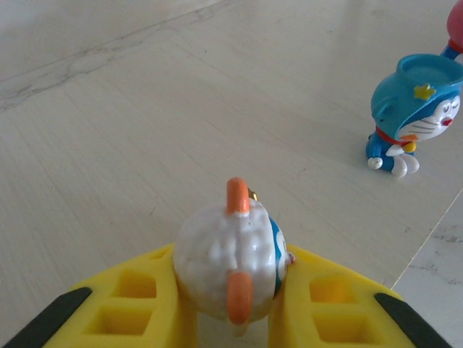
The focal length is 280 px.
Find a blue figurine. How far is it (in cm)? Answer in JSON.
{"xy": [415, 101], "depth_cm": 9.7}
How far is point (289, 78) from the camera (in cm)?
17.0
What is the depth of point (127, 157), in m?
0.136
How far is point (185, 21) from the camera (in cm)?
35.7
